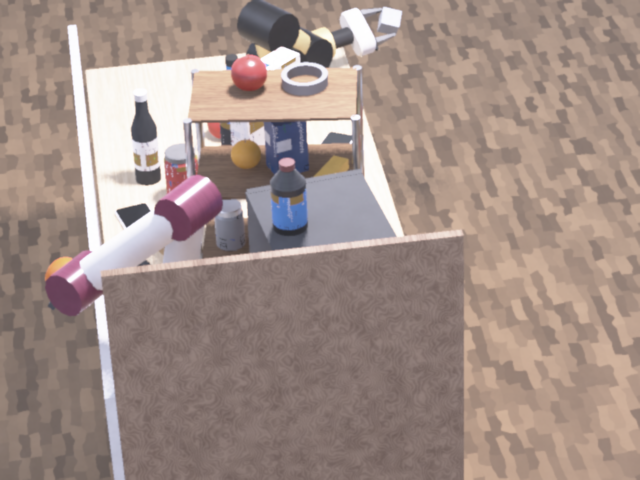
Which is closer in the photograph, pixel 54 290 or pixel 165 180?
pixel 54 290

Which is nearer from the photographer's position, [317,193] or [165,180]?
[317,193]

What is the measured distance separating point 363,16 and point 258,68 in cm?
91.8

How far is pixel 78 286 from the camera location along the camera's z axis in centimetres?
413.7

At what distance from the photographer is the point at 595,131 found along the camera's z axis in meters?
6.215

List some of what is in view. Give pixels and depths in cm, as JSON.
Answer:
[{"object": "cube", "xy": [389, 21], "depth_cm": 529.2}, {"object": "bottle", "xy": [145, 142], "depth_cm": 484.5}]

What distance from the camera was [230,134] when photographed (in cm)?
484.8

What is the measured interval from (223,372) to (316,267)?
11.30 inches

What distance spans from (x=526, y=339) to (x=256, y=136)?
3.380ft

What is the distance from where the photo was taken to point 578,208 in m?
5.882

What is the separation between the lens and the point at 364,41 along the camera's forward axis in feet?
17.221

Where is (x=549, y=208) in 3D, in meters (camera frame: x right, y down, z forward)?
(0.633, -0.087, 5.888)

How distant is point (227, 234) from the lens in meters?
4.629

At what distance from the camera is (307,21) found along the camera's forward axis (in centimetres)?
684.5

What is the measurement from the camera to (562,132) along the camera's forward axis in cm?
621.8

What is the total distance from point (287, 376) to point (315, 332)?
11.3 centimetres

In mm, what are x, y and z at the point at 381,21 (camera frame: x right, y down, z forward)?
(152, -541, 5288)

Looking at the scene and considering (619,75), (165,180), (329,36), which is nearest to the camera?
(165,180)
